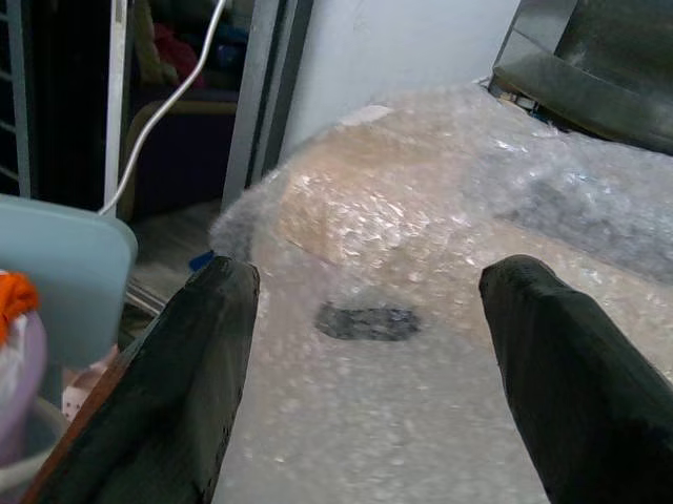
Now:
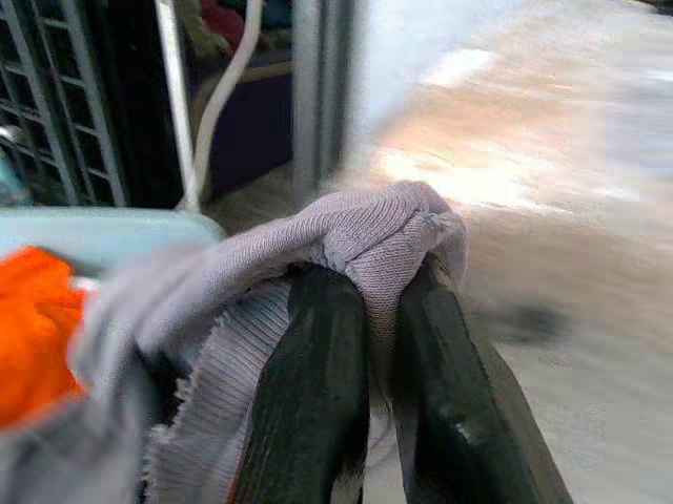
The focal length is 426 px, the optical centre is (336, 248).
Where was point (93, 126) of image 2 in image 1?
[13, 123]
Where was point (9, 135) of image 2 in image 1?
out of view
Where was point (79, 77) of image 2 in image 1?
[8, 71]
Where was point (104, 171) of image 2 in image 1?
[17, 171]
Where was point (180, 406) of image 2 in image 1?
out of view
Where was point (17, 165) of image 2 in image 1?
out of view
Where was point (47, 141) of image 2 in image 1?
out of view
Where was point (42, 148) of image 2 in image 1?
out of view
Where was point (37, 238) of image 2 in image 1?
out of view
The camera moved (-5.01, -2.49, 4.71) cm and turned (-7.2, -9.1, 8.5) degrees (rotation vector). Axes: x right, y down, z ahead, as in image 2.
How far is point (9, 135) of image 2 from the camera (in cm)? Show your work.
In image 1: out of view, so can't triangulate
Depth ≈ 108.7 cm
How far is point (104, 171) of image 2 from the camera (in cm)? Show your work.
In image 1: (17, 171)
Lens distortion: small
With the camera's turn undone = (17, 171) rotated by (7.2, 9.1, -8.5) degrees = (96, 165)
Parallax in x = 96 − 104 = -8 px, too small to triangulate
Depth ≈ 112.5 cm
